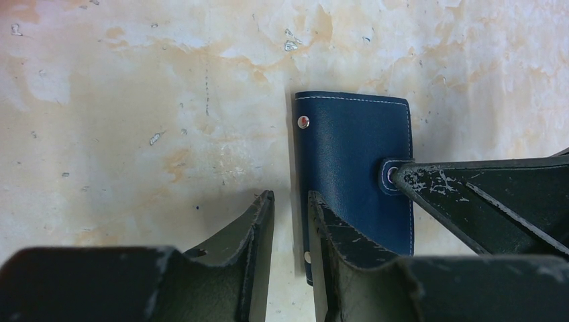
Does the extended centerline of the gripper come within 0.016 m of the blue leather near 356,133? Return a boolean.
false

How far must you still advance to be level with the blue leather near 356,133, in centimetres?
Looks like 3.7 cm.

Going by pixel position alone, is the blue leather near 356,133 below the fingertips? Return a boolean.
False.

